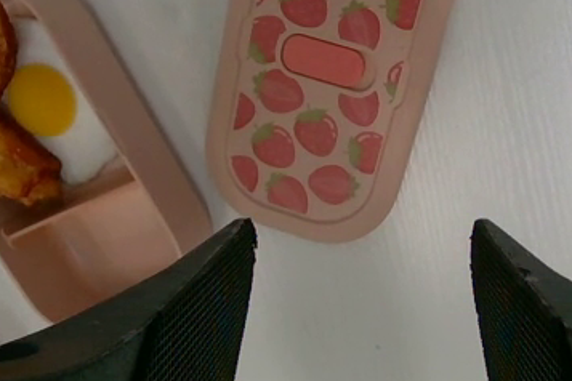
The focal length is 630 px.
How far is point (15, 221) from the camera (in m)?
0.337
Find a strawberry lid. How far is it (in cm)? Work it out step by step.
Location: (335, 40)
Opposite edges: (226, 18), (435, 64)
Apparent size = √((435 - 226)² + (64 - 18)²) = 214 px
Real size ≈ 10.3 cm
Distance = focal length · real size / apparent size = 630 · 10.3 / 214 = 30.3 cm
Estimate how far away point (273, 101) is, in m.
0.310
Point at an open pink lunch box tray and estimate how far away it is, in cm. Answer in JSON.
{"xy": [101, 229], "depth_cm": 35.7}
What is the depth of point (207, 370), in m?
0.106
